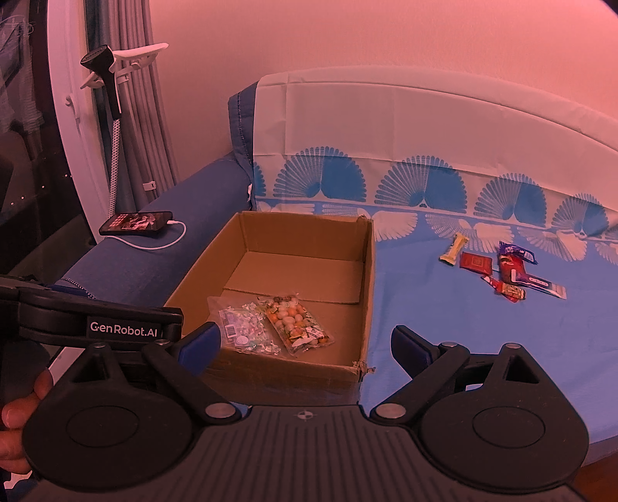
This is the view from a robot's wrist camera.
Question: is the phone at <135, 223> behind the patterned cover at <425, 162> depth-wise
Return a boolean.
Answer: False

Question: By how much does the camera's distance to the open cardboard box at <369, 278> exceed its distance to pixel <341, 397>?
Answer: 10.9 cm.

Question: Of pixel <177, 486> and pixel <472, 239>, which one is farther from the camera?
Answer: Pixel <472, 239>.

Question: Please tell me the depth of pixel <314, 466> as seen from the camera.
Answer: 4.1 cm.

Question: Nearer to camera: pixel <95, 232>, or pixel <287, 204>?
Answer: Pixel <287, 204>.

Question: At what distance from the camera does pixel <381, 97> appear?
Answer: 67.9 cm.

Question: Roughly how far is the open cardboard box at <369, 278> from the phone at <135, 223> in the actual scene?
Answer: 45.3 cm.

